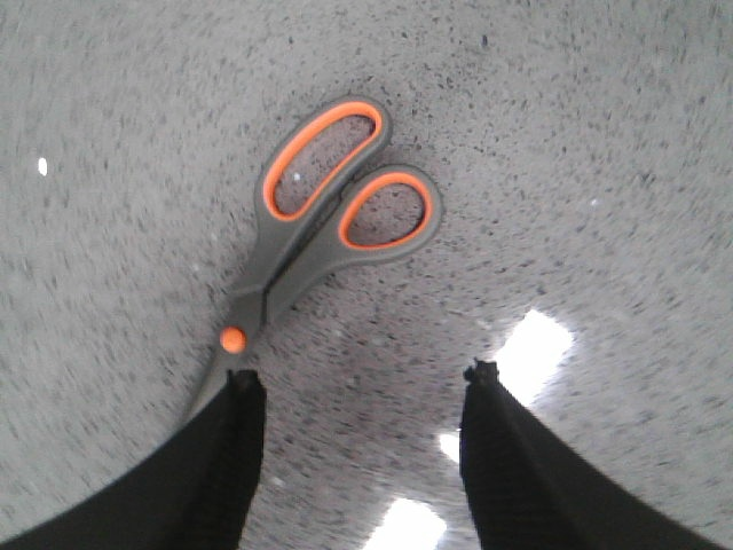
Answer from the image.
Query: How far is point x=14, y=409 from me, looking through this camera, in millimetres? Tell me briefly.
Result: The distance from the camera to point x=14, y=409 is 251 mm.
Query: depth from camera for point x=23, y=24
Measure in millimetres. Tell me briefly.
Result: Point x=23, y=24 sits 276 mm from the camera.
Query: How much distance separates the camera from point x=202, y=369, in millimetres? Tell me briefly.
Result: Point x=202, y=369 lies at roughly 250 mm from the camera.
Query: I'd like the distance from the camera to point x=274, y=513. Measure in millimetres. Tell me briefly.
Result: Seen from the camera, point x=274, y=513 lies at a depth of 240 mm.
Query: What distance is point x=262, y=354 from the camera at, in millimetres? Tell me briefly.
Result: The camera is separated from point x=262, y=354 by 250 mm.
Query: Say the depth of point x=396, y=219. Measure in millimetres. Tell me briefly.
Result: Point x=396, y=219 sits 257 mm from the camera.
